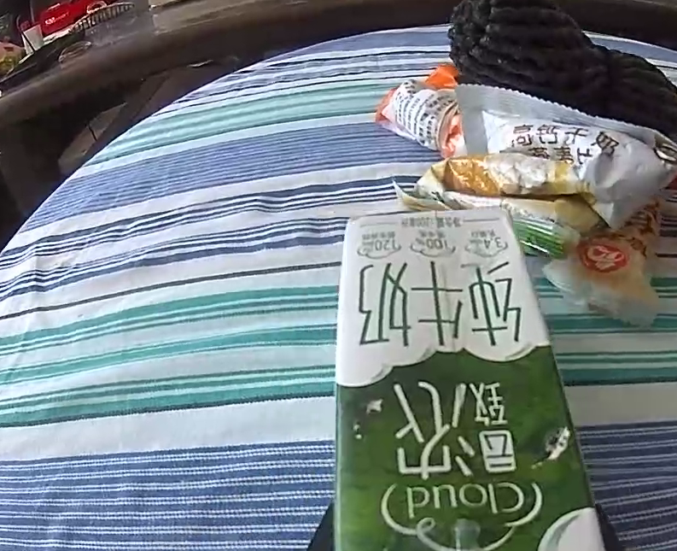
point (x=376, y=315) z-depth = 11.9 centimeters
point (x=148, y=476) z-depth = 14.1 centimeters
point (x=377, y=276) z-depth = 12.9 centimeters
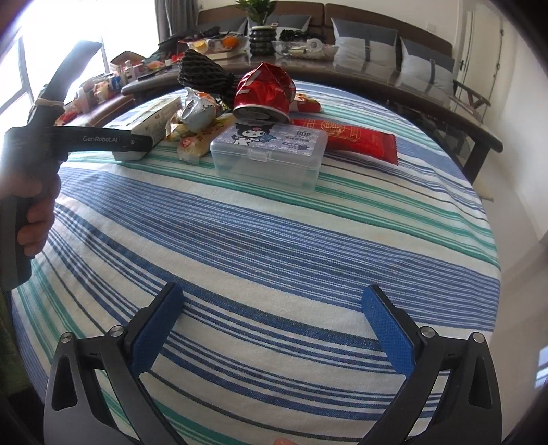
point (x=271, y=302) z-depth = 11.0 centimeters
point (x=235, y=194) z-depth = 16.2 centimeters
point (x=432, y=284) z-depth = 11.1 centimeters
